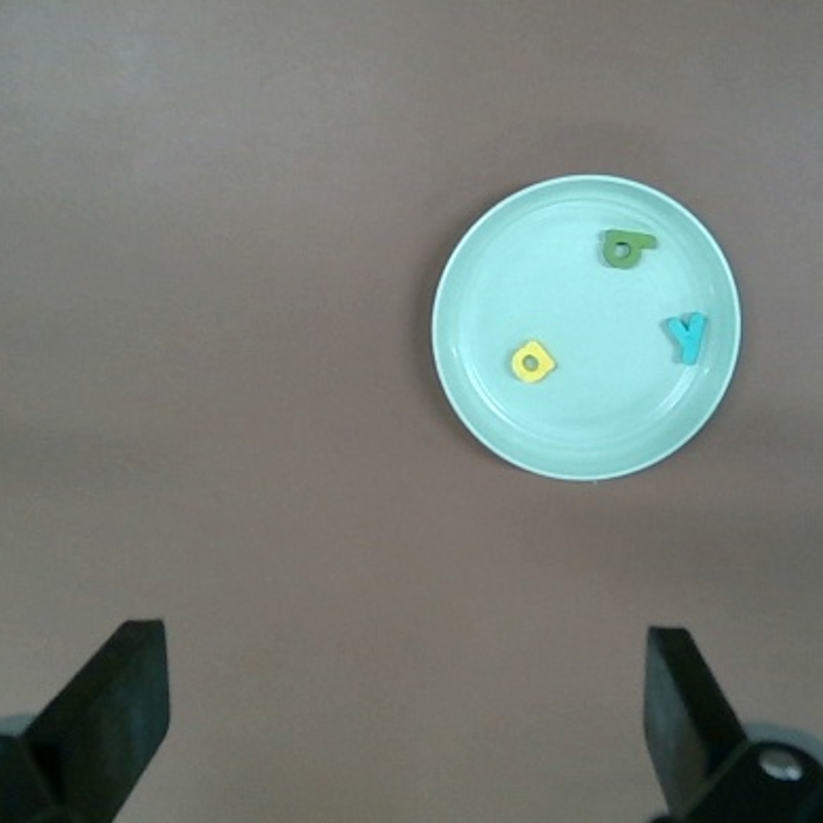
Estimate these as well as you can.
How far are the tips of the gripper jaws from the mint-green plate at column 526, row 279? Roughly is fine. Use a full sentence. The mint-green plate at column 526, row 279 is located 39 cm from the end effector's fingertips.
